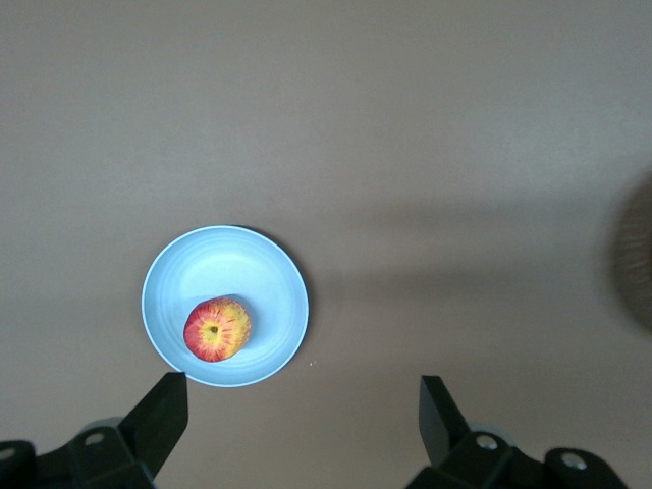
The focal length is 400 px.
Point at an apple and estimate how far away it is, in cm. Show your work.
Location: (218, 325)
Opposite edges: (193, 353), (241, 304)
Apparent size = sqrt((241 - 193)^2 + (353 - 304)^2) = 69 px
Real size: about 7.3 cm
Distance from the camera = focal length * real size / apparent size = 400 * 7.3 / 69 = 42.3 cm
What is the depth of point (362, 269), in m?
0.487
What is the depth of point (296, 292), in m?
0.478
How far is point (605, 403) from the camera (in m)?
0.514
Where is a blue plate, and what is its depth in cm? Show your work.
Location: (234, 262)
Opposite edges: (142, 306), (308, 306)
Apparent size = 308 - 142 = 166 px
Real size: about 19.8 cm
Distance from the camera = focal length * real size / apparent size = 400 * 19.8 / 166 = 47.7 cm
